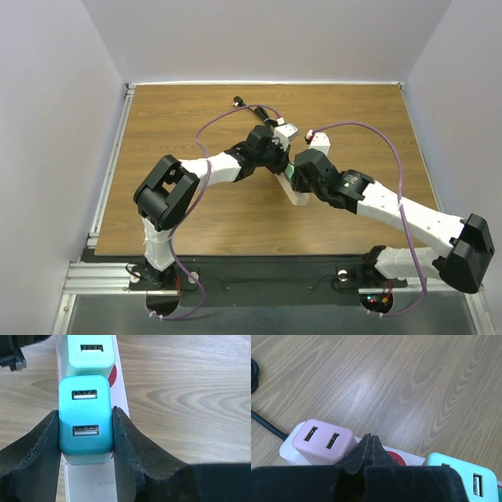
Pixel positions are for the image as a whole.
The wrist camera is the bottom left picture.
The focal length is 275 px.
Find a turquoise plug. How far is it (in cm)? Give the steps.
Pixel: (84, 441)
Edge pixels: (84, 376), (86, 455)
Size in pixels = sqrt((86 - 84)^2 + (455 - 376)^2) = 79 px
True size ≈ 3.5 cm
Depth = focal length * true size / size in pixels = 275 * 3.5 / 79 = 12.2 cm
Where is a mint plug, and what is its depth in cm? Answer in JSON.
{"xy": [89, 341], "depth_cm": 12.2}
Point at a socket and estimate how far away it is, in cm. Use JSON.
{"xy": [91, 489], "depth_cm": 16.0}
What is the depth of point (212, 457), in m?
0.272
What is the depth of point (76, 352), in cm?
11.9
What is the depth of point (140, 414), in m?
0.284
